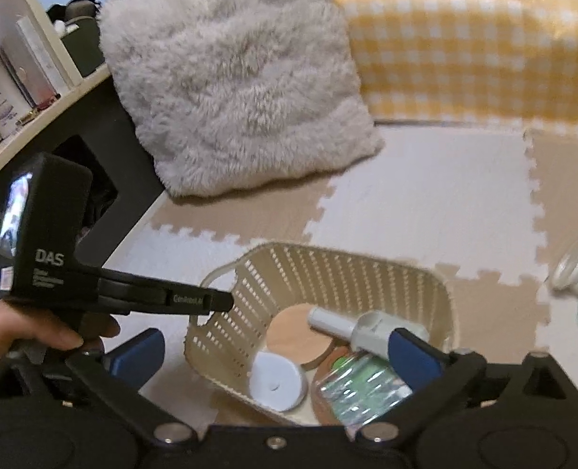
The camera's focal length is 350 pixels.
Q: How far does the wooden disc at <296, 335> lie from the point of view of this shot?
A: Approximately 0.33 m.
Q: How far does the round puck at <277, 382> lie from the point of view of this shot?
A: Approximately 0.29 m.
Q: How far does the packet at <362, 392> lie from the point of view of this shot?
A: Approximately 0.27 m.
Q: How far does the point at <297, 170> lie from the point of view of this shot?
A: Approximately 0.49 m.
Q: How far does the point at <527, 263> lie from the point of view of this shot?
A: Approximately 0.31 m.
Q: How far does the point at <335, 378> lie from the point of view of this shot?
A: Approximately 0.29 m.
